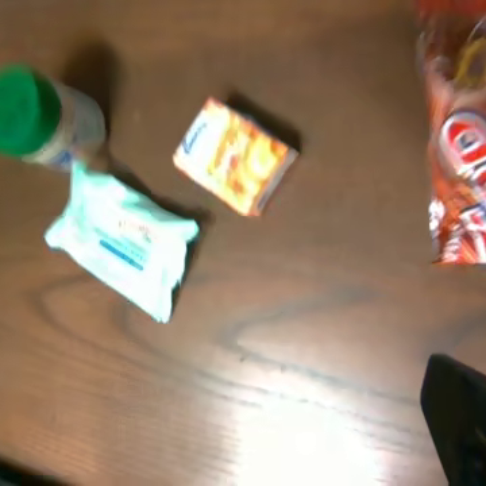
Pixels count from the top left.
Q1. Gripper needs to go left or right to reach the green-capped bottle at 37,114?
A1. left

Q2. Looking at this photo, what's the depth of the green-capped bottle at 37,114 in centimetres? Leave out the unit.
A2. 29.7

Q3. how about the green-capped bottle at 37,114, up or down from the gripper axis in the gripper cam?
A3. up

